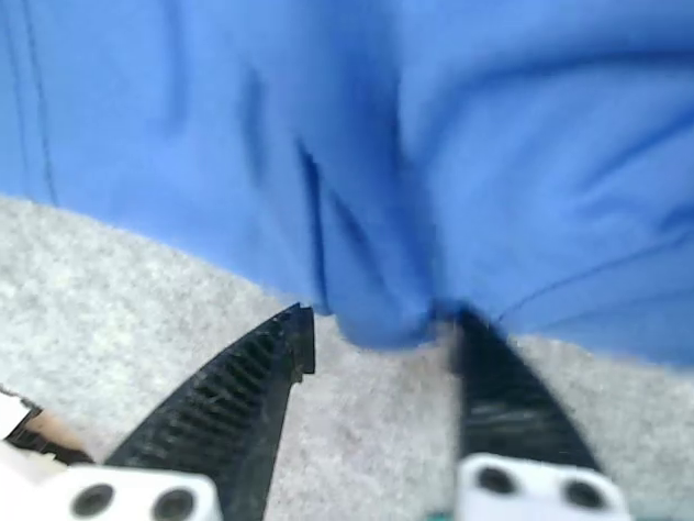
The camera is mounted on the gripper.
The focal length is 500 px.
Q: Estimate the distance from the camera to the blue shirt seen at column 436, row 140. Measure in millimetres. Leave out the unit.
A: 108
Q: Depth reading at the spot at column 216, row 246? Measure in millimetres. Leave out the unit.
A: 137
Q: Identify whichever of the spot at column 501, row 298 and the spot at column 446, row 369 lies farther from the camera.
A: spot at column 446, row 369
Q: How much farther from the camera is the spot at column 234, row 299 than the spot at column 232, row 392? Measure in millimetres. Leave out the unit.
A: 52
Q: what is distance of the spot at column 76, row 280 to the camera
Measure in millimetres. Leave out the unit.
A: 162
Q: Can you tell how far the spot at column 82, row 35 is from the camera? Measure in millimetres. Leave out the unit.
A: 112
